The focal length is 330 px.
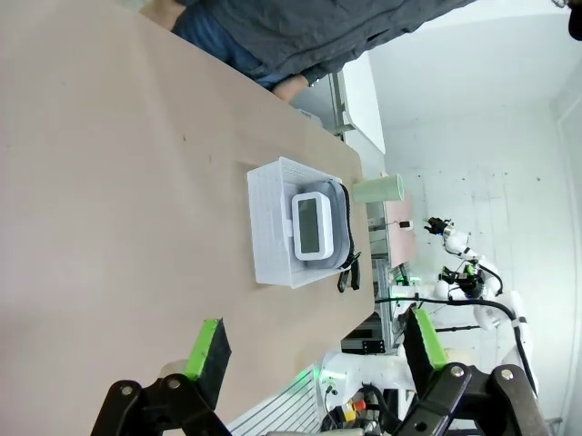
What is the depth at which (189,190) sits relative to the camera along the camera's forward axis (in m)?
0.440

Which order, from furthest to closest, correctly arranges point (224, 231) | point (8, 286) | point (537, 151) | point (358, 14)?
1. point (537, 151)
2. point (358, 14)
3. point (224, 231)
4. point (8, 286)

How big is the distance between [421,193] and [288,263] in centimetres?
309.5

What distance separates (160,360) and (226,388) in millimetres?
139

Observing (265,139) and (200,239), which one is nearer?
(200,239)

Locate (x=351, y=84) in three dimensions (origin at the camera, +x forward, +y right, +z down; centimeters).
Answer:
(140.4, 27.8, -63.7)

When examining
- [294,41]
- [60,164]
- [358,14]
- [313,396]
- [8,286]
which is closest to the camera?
[8,286]

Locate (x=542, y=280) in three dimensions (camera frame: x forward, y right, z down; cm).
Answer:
(253.9, 247.3, 56.4)

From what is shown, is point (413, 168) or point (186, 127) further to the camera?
point (413, 168)

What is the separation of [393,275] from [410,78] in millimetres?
1700

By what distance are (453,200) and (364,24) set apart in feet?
9.561

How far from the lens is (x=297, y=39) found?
2.035ft

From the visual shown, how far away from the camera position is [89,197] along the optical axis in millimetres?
304

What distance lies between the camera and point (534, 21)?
1.489 meters

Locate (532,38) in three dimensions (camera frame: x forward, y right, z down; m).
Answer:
(1.664, 1.772, -1.353)

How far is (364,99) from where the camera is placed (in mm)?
1541

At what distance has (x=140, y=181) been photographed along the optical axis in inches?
14.45

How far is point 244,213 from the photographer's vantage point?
1.786 feet

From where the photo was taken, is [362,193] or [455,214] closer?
[362,193]

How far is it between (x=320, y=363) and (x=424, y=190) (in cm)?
272.0

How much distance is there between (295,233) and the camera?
2.240ft

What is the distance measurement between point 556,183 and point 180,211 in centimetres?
347.9

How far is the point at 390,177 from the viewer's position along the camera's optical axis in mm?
1001
